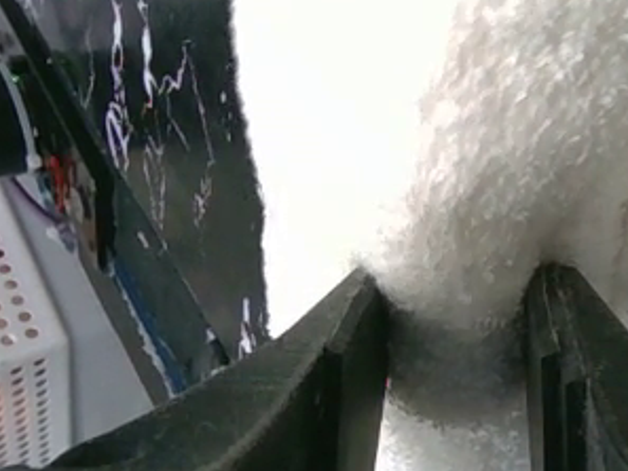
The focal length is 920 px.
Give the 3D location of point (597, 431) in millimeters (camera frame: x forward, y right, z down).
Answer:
(76, 24, 17)

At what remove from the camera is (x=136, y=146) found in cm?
41.5

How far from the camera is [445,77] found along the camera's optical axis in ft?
0.358

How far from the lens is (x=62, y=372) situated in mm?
736

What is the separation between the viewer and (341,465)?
0.321 feet

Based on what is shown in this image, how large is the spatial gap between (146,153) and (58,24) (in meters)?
0.116

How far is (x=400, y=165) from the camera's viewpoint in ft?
0.387

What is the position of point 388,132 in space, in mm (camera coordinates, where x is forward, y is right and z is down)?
(118, 10, -13)

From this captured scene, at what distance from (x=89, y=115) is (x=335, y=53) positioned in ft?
1.212

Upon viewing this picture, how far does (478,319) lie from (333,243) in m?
0.024

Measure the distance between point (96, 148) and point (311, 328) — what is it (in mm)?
396

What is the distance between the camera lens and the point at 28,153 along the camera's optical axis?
0.545 m

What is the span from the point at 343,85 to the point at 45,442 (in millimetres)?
727

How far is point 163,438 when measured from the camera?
0.082 meters

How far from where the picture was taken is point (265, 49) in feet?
0.432

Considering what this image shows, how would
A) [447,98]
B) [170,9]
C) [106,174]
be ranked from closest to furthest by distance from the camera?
[447,98] < [170,9] < [106,174]

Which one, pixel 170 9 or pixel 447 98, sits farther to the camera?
pixel 170 9

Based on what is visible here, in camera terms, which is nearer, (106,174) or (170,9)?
(170,9)

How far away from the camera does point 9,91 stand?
1.756 ft

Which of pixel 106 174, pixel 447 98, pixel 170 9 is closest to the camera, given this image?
pixel 447 98

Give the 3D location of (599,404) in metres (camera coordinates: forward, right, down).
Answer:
(0.083, 0.026, 0.016)

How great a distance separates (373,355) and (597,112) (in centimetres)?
4.3
